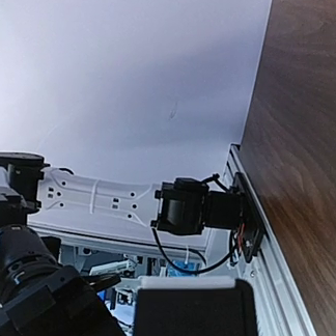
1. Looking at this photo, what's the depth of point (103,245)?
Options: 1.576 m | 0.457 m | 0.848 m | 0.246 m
0.848 m
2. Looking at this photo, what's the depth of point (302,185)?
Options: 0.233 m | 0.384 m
0.384 m
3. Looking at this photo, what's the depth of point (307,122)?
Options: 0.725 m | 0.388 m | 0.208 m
0.388 m
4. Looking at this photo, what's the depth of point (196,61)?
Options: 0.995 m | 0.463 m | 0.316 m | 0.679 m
0.679 m
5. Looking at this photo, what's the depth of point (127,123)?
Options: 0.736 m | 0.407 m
0.736 m
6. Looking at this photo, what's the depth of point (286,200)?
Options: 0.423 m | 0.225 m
0.423 m
